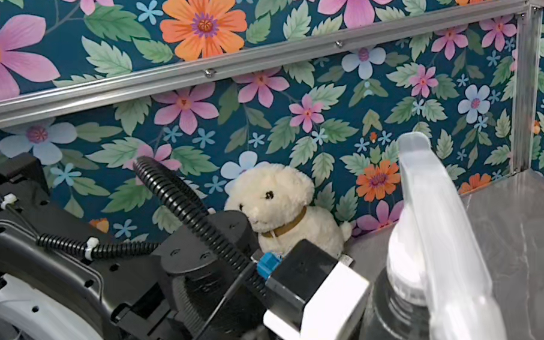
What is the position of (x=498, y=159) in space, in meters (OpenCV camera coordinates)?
(0.544, -0.019, 0.881)

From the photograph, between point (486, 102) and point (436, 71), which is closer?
point (436, 71)

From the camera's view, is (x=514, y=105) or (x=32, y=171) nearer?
(x=32, y=171)

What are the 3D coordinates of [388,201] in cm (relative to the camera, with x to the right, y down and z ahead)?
(25.9, 6.7, 87.7)

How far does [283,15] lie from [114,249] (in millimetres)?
423

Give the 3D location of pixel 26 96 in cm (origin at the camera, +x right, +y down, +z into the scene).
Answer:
(-31.7, -9.9, 66.7)

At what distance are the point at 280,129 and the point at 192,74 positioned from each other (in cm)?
17.9

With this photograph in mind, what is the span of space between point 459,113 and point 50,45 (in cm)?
71.0

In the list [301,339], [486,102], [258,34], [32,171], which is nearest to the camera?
[301,339]

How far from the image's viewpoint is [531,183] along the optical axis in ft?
2.643

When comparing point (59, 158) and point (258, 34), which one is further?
point (59, 158)

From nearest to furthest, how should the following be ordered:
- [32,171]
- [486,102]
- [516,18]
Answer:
1. [32,171]
2. [516,18]
3. [486,102]

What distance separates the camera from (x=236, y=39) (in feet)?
2.211

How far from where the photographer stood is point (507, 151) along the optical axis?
0.877m

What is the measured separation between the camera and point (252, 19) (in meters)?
0.663

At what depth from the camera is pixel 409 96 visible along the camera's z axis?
2.537ft

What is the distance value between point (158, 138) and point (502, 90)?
2.277ft

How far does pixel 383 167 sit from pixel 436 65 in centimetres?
22.9

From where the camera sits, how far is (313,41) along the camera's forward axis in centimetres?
67.5

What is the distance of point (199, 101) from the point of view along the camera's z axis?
2.361 feet

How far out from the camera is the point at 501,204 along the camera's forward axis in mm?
794

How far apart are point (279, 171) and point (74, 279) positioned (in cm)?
39.0

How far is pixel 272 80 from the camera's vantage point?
720 millimetres
